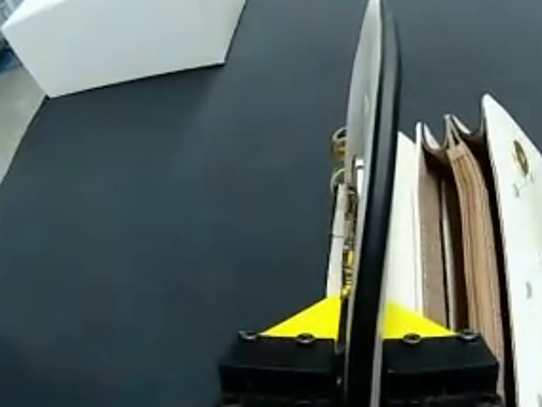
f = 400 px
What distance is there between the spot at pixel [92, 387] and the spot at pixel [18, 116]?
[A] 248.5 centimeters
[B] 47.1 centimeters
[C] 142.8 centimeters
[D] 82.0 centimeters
A
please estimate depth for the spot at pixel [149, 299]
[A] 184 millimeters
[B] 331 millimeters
B
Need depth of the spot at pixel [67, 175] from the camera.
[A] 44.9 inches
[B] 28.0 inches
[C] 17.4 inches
C
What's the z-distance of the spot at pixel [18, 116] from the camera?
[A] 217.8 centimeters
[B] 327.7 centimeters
A
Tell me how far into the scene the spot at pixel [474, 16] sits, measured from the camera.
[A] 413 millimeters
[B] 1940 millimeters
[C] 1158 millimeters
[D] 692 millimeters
A
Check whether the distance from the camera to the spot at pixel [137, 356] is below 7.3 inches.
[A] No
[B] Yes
A
